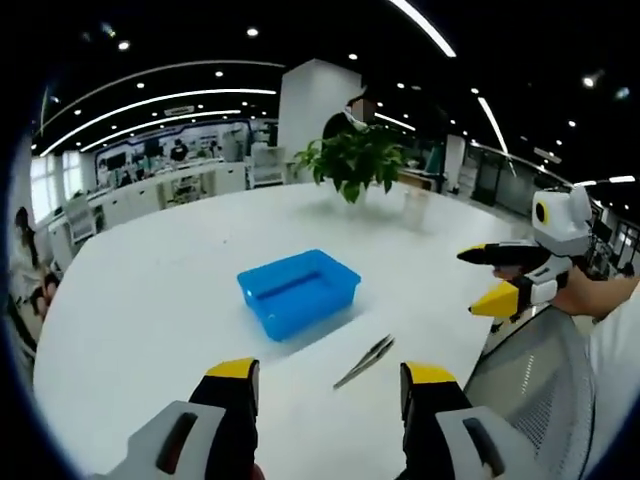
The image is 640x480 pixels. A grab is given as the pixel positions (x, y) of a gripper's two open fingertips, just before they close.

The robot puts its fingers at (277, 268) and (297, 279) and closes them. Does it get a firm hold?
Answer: Yes

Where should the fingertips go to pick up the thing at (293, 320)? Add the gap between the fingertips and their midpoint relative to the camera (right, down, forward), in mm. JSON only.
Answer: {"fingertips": [[237, 315], [268, 306]], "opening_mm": 49, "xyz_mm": [-117, 74, 290]}

